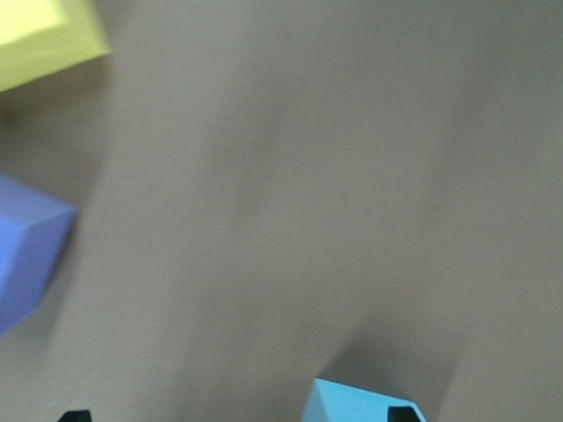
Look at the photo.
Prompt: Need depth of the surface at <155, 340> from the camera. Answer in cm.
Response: 26.4 centimeters

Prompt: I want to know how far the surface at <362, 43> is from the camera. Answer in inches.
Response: 9.9 inches

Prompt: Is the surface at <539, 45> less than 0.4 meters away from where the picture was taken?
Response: yes

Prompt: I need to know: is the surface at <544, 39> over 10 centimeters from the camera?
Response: yes

